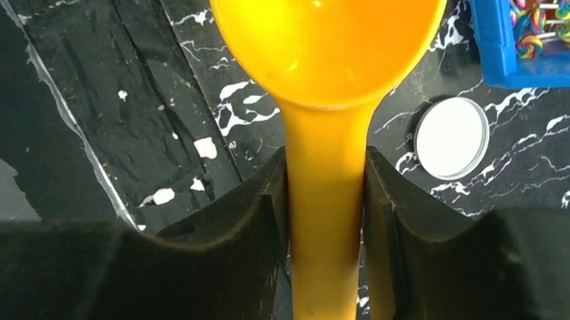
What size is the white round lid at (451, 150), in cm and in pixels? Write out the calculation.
True size ~ 8.5 cm
Edges: (451, 99), (451, 179)
Size in pixels = 179 - 99 = 80 px
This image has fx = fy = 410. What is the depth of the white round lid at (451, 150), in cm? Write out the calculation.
Depth = focal length * true size / size in pixels = 410 * 8.5 / 80 = 43.6 cm
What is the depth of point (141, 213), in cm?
33.7
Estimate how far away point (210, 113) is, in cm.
34.4
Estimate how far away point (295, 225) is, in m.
0.126
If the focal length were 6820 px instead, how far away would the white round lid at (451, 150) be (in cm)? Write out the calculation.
Depth = focal length * true size / size in pixels = 6820 * 8.5 / 80 = 724.6 cm
